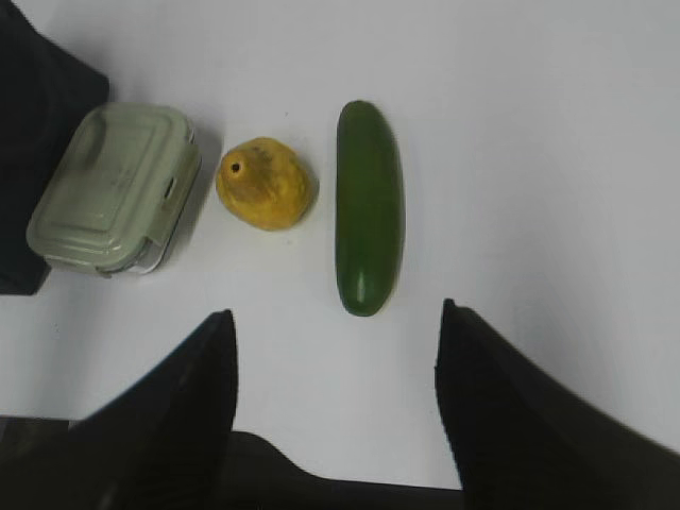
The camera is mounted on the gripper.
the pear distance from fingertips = 26 centimetres.
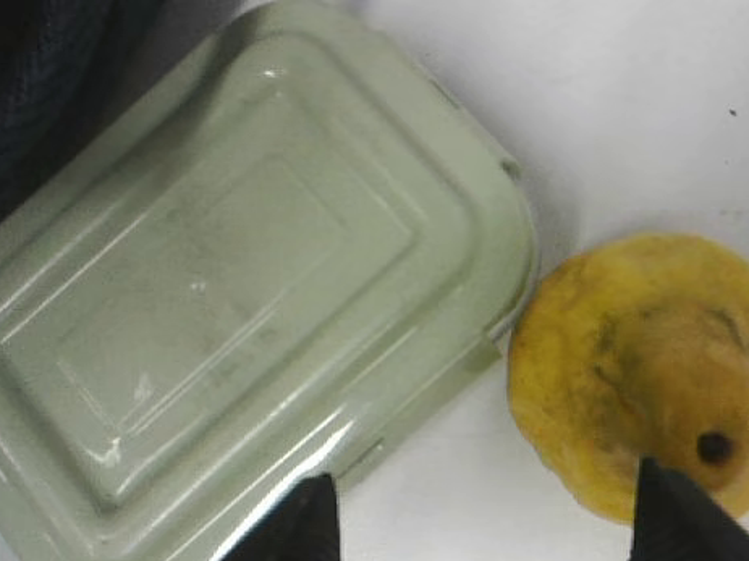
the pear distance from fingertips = 5 centimetres.
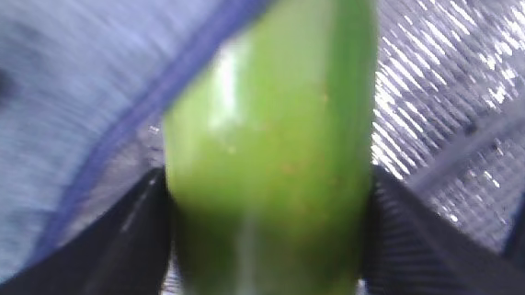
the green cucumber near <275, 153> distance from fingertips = 3 centimetres.
